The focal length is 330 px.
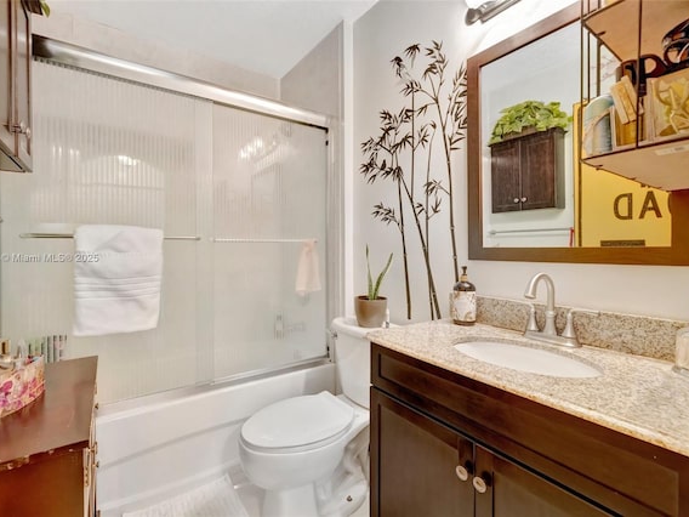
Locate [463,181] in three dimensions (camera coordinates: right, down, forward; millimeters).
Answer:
(495, -321, 1421)

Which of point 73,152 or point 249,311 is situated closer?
point 73,152

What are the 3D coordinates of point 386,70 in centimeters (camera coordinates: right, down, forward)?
(22, -100, 180)

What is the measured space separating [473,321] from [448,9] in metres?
1.33

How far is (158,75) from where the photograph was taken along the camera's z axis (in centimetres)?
152

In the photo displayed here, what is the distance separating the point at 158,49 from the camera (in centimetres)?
217

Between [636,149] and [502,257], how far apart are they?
2.03 ft

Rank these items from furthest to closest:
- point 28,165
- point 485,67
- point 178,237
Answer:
point 178,237 → point 485,67 → point 28,165

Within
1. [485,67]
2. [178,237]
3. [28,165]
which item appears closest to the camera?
[28,165]

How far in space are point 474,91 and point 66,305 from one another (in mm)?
1926

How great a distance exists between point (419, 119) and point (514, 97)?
46cm

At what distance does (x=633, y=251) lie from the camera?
0.97 m

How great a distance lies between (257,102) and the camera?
72.4 inches

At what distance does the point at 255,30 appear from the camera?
2069mm

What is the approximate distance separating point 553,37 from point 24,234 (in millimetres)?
2096

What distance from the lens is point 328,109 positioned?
2138mm

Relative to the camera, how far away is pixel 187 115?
1663mm

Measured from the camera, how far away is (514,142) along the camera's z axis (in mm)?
1231

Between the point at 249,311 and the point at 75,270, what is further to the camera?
the point at 249,311

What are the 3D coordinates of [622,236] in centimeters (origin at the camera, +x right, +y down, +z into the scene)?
(79, -6, 99)

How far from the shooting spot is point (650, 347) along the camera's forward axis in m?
0.91

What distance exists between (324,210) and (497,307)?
121cm

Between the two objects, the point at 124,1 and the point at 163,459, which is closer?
the point at 163,459
